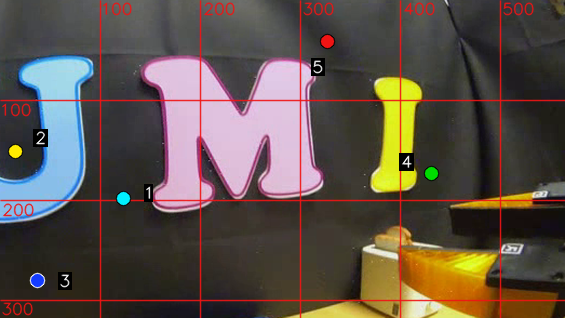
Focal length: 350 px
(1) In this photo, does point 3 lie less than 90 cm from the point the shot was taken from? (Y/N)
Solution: Y
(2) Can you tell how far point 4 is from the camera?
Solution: 92 cm
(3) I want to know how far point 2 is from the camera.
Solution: 43 cm
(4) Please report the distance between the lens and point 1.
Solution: 53 cm
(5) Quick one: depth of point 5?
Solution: 76 cm
